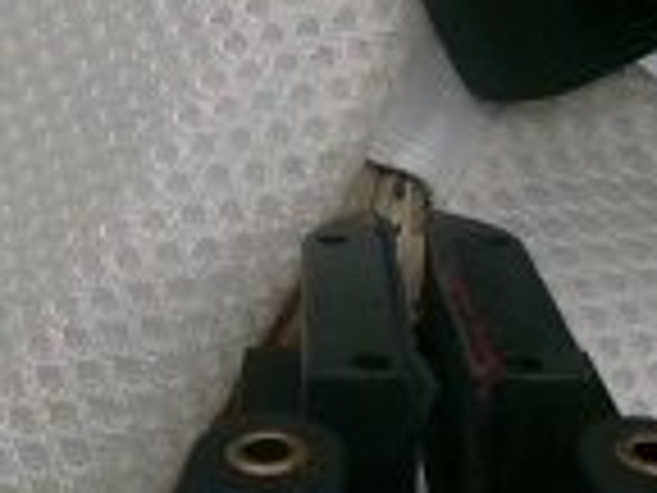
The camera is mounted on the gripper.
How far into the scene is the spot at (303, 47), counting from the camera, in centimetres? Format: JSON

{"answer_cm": 11.9}

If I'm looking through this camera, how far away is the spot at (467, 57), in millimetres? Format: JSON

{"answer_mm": 121}

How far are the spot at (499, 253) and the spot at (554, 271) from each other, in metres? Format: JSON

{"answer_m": 0.027}

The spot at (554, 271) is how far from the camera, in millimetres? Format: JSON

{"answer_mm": 123}

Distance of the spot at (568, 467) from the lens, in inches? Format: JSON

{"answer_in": 2.8}

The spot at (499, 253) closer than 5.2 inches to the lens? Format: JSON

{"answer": true}

